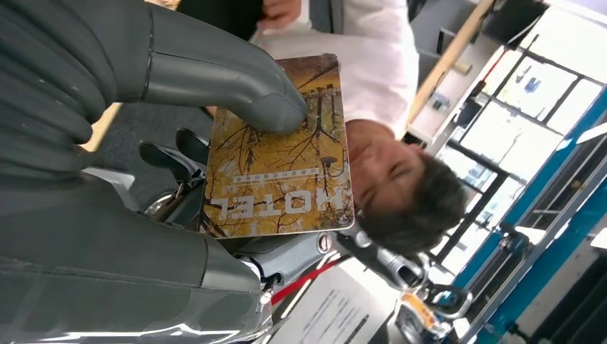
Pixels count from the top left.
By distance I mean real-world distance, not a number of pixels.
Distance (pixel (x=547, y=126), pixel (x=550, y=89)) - 0.64 meters
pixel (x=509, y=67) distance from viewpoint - 5.61 meters
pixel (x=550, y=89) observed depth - 5.31 meters
